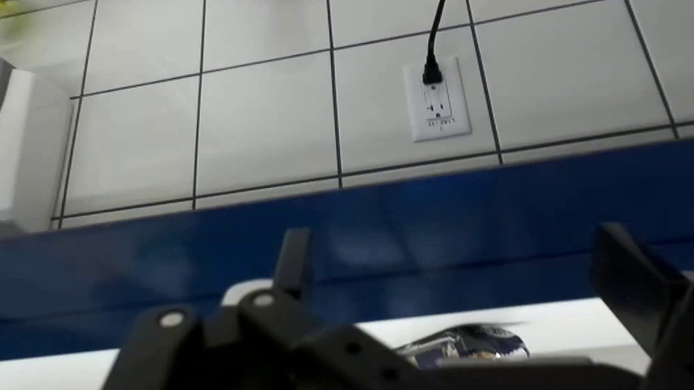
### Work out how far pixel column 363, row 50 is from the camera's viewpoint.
0.741m

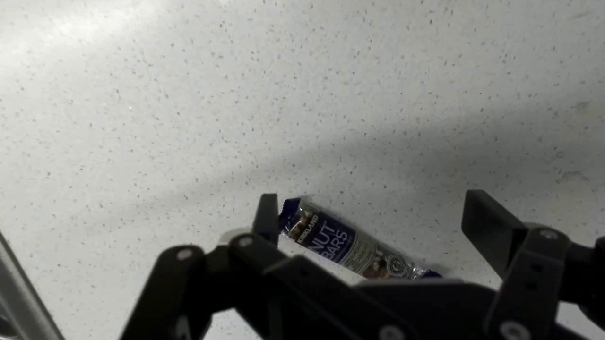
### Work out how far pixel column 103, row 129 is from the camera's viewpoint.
0.298m

